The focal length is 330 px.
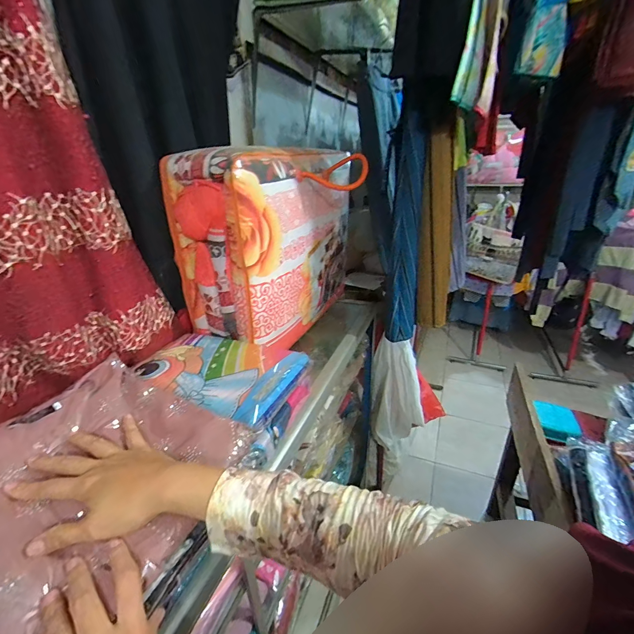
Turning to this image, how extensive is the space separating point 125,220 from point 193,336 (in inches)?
10.27

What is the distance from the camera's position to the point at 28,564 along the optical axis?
0.29m

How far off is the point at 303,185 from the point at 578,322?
8.315 feet

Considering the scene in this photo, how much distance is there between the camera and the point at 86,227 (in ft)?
1.57

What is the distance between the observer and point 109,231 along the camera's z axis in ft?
1.63

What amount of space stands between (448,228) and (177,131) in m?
0.59

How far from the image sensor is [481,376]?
7.514 ft

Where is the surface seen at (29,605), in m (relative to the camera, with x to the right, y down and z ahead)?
(-0.239, 0.241, 0.272)

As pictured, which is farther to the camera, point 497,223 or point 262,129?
point 497,223

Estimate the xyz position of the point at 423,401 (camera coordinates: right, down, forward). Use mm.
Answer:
(365, 290, 1120)

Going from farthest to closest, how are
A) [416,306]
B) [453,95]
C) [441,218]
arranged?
[416,306], [441,218], [453,95]

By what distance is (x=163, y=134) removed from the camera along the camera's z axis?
0.62 m

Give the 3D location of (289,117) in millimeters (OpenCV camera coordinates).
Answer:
(-104, -748, 1224)

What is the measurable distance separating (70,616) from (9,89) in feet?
1.86

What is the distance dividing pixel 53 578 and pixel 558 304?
106.06 inches

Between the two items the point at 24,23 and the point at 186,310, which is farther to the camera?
the point at 186,310

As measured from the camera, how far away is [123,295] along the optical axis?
0.54 m

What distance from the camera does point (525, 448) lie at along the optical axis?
38.87 inches

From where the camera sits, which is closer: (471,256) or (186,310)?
(186,310)

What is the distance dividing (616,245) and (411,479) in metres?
1.85

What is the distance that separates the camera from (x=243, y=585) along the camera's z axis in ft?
1.83

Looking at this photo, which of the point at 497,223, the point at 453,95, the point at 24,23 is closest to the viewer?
the point at 24,23

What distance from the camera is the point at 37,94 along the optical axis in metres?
0.41
